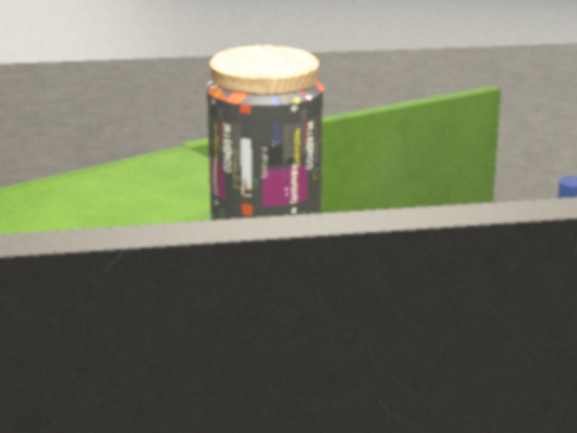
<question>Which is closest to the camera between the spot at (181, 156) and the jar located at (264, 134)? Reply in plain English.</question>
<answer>The nearer one is the jar located at (264, 134).</answer>
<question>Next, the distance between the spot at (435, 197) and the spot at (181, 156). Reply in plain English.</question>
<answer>Roughly 13.1 in.</answer>
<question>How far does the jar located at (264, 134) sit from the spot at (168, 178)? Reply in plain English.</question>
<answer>Best guess: 10.0 in.</answer>
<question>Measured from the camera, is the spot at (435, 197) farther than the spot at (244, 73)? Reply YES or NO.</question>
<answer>YES</answer>
